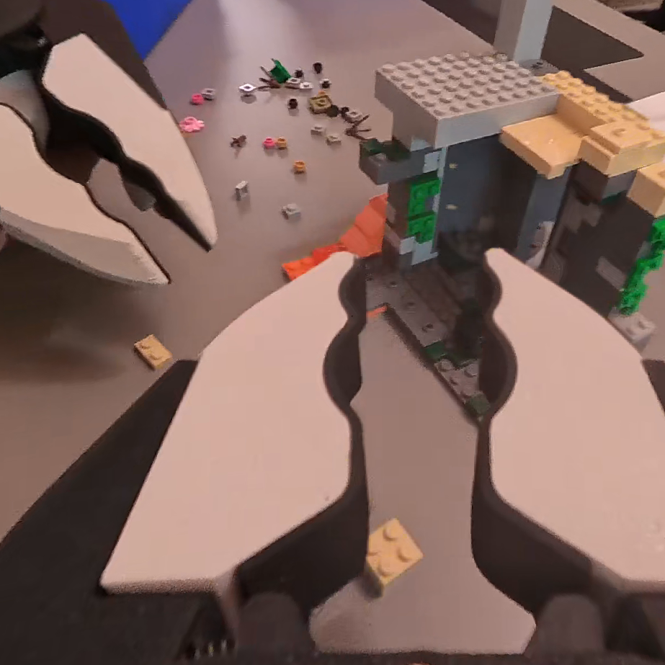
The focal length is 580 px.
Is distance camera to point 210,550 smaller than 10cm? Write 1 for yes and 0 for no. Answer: 1
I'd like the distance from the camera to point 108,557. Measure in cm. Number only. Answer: 7.1
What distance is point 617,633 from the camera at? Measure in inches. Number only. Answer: 2.5
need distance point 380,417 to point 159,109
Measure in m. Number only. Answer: 0.149
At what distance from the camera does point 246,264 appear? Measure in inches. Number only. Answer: 11.9
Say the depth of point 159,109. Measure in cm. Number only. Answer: 23.1
